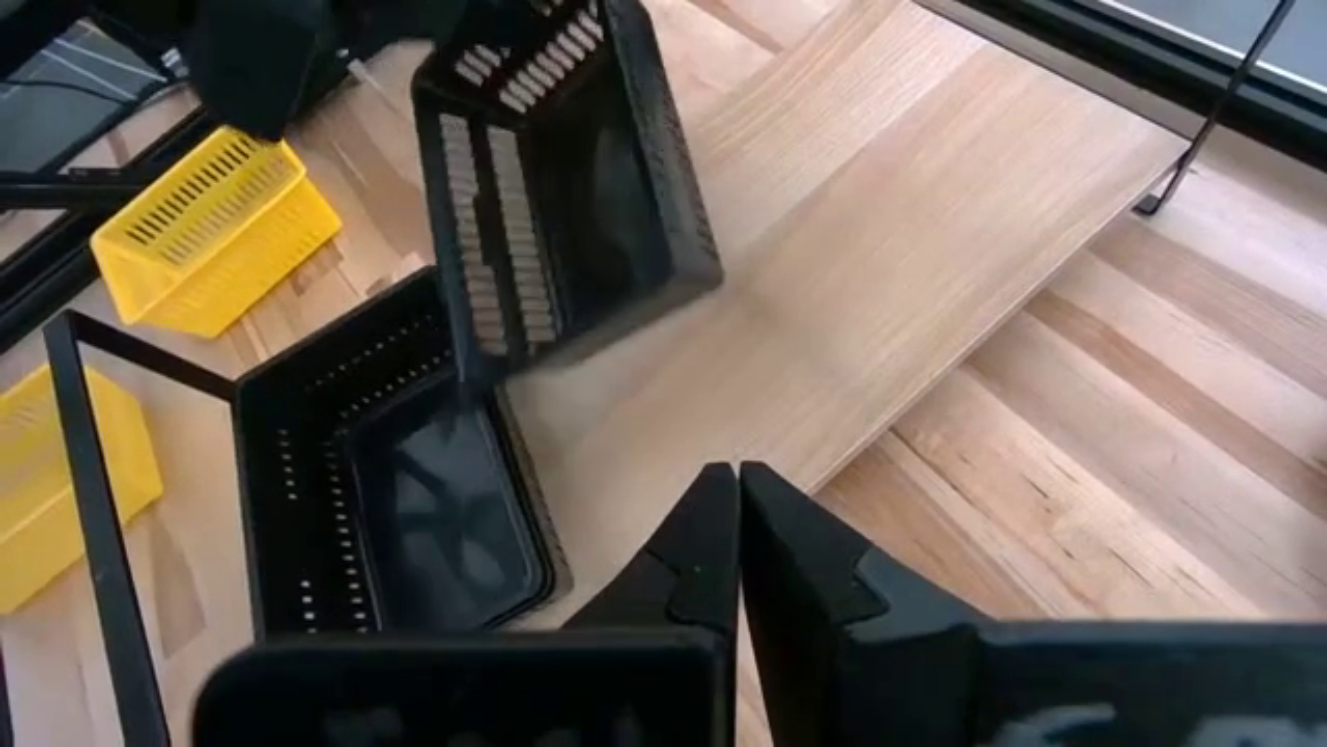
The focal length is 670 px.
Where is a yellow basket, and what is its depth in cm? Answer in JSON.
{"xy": [241, 187], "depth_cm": 51.9}
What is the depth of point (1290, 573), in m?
0.26
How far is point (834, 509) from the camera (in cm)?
31.9
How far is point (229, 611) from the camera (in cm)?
39.2
